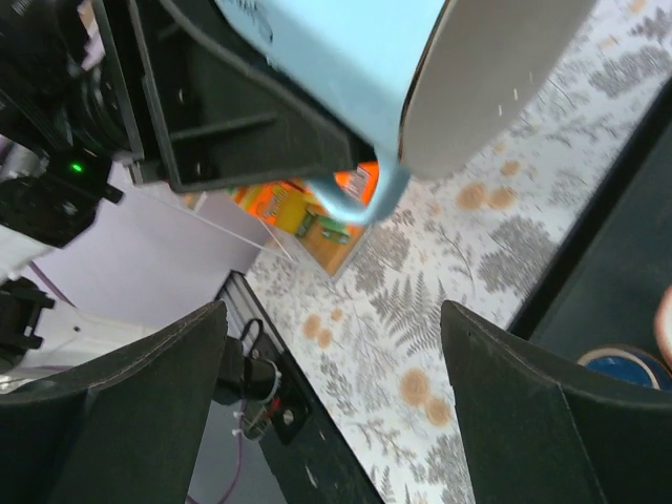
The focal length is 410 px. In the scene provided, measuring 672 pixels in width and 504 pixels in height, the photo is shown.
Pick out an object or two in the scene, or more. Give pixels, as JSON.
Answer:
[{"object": "mug", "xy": [336, 51]}]

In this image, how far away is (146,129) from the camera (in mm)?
173

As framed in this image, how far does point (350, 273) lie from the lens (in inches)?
24.32

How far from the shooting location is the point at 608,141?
409 mm

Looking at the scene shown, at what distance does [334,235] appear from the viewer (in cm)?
65.2

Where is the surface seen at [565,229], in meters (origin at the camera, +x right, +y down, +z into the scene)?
(0.228, -0.027, 0.408)

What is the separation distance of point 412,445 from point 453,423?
0.06 m

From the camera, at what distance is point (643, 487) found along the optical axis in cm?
5.5

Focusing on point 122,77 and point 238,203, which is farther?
point 238,203

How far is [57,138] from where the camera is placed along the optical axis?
0.769ft

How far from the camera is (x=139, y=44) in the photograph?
15.5 centimetres

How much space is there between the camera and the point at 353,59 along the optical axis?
9.3 centimetres

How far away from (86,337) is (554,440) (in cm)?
50.1

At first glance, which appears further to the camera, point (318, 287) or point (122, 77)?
point (318, 287)

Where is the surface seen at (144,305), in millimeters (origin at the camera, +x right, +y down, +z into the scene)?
(-386, 97, 826)

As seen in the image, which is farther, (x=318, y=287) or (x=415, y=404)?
(x=318, y=287)

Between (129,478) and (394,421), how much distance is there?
0.43 m

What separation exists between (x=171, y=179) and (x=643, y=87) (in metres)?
0.46
